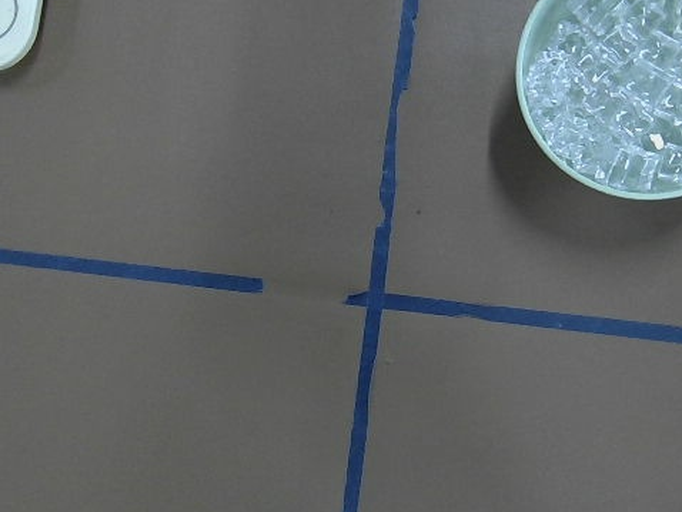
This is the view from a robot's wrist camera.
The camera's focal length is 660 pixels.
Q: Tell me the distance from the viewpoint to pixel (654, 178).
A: 34.8 centimetres.
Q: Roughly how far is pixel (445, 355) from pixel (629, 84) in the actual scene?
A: 18.8 centimetres.
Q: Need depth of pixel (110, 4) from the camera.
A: 44.2 centimetres.
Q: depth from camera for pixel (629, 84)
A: 35.3 centimetres.
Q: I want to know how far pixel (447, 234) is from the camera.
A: 40.3 centimetres.
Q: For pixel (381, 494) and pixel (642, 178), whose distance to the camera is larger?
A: Pixel (381, 494).
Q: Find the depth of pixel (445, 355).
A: 40.2 centimetres.
